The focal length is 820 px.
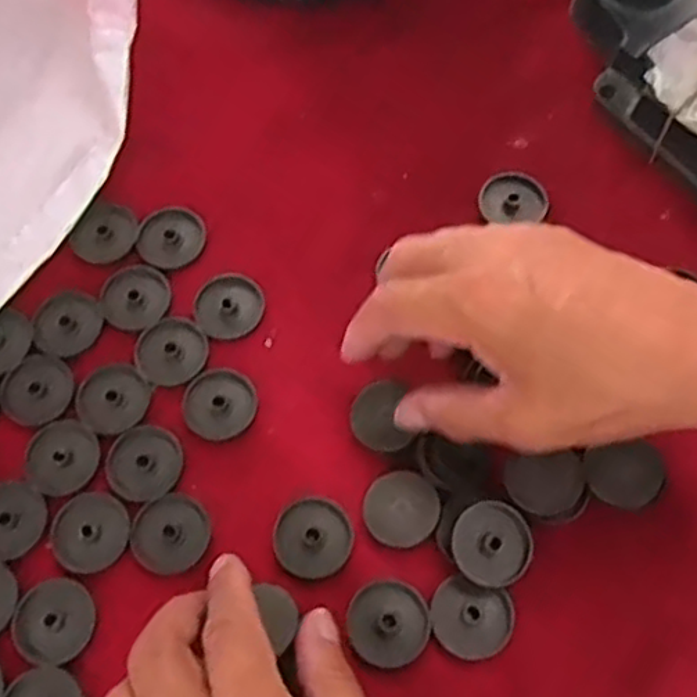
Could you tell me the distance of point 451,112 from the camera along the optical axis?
437mm

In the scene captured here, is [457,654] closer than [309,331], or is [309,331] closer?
[457,654]

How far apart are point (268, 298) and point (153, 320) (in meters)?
0.055

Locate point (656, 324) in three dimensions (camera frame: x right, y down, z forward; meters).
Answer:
(0.103, -0.008, 0.273)

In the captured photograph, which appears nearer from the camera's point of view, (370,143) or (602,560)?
(602,560)

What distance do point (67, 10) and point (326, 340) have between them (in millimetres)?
237

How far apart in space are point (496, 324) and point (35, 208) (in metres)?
0.255

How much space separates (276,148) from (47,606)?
0.243 meters

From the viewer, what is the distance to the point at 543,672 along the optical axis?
330 millimetres

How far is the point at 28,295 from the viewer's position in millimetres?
394

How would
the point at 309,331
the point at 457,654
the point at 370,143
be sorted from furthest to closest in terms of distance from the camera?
the point at 370,143, the point at 309,331, the point at 457,654

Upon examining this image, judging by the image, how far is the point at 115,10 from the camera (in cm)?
39.3

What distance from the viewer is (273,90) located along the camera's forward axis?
439 millimetres

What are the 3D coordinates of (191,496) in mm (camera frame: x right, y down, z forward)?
(-68, 65, 358)

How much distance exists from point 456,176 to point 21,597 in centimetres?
28.3

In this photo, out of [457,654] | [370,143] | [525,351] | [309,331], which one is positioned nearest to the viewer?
[525,351]

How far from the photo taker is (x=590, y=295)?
0.280 metres

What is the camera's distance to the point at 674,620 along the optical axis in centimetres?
33.7

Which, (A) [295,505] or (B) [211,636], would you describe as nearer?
(B) [211,636]

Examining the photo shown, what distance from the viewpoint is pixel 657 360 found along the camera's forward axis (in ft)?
0.889

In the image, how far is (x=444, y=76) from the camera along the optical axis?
0.444m

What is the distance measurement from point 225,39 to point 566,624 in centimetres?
34.5

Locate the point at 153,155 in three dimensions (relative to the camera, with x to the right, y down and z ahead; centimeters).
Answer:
(-10.2, -10.1, 42.8)
